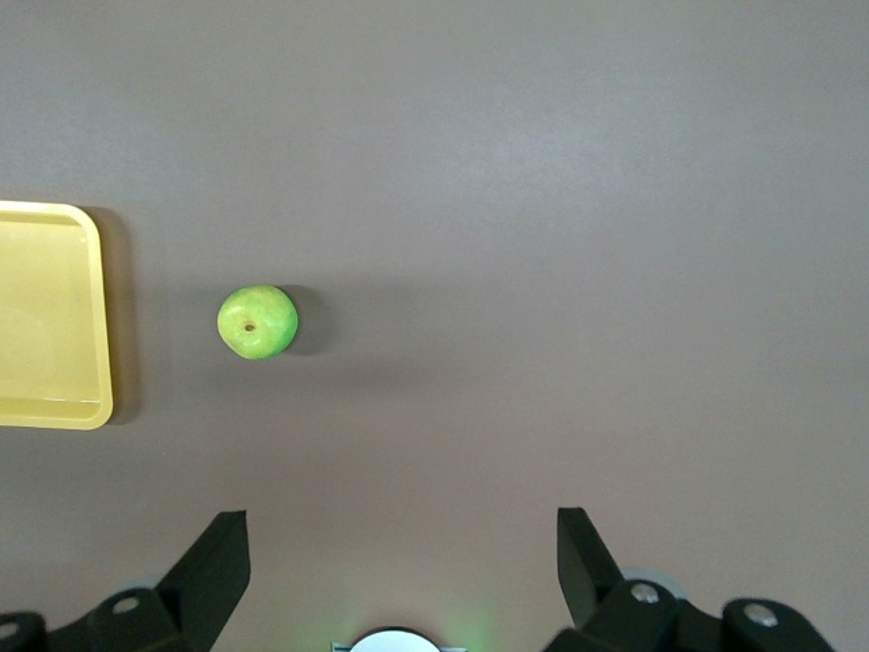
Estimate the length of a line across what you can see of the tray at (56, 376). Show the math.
Actual size ≈ 26.1 cm
Edges: (56, 204), (56, 427)
Size in the image = 427 - 204 = 223 px
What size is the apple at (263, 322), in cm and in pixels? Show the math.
Actual size ≈ 8.2 cm
Edges: (217, 322), (298, 322)
Size in the image = 298 - 217 = 81 px
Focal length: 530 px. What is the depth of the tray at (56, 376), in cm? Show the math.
Depth = focal length × actual size / size in the image = 530 × 26.1 / 223 = 62.0 cm
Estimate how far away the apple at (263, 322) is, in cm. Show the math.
Depth = focal length × actual size / size in the image = 530 × 8.2 / 81 = 53.7 cm
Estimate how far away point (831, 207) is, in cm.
57.2
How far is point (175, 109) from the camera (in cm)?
56.9
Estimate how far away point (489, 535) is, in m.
0.67
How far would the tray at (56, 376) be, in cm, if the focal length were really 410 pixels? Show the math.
Depth = focal length × actual size / size in the image = 410 × 26.1 / 223 = 48.0 cm
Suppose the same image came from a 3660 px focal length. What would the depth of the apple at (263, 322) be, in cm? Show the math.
Depth = focal length × actual size / size in the image = 3660 × 8.2 / 81 = 370.5 cm
